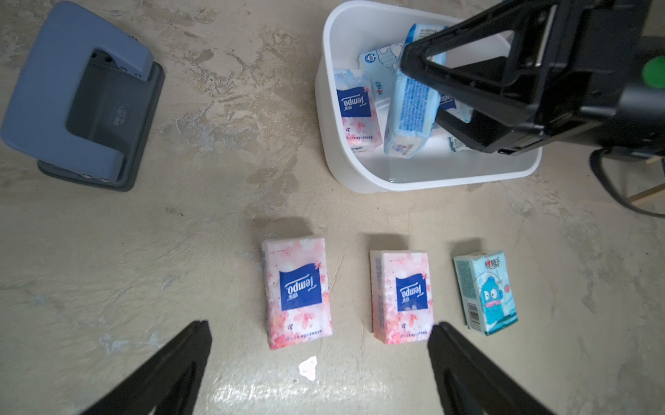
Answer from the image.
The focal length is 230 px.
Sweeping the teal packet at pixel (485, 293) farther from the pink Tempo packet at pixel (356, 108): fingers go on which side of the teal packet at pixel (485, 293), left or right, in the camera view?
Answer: Left.
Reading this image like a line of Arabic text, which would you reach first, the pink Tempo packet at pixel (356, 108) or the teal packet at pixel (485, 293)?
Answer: The teal packet.
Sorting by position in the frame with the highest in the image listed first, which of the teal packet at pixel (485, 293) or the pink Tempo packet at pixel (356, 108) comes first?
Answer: The pink Tempo packet.
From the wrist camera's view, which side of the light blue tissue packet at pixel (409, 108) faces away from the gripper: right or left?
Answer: Right.
